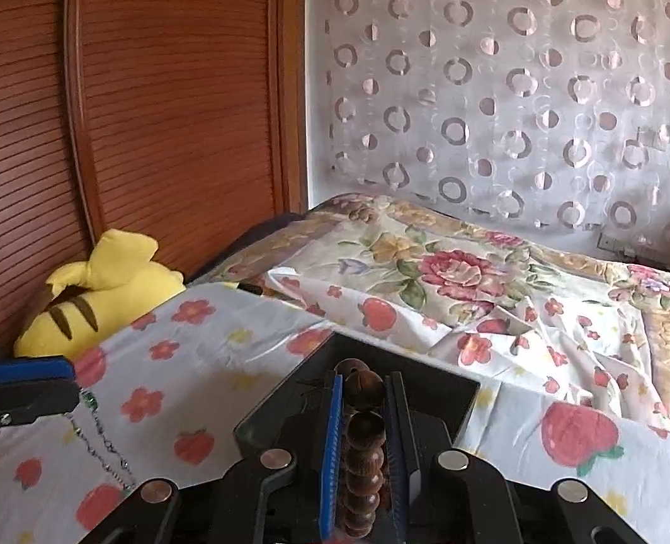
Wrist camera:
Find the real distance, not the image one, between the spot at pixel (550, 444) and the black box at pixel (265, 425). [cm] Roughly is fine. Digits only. 23
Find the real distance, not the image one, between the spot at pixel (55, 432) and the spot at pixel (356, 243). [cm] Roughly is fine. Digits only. 99
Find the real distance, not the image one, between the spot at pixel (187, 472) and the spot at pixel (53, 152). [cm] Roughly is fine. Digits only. 78
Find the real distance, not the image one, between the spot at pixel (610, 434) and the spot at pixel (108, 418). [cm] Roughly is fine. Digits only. 46
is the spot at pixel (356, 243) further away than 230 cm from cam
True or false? false
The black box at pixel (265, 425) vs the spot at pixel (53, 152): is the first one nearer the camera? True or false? true
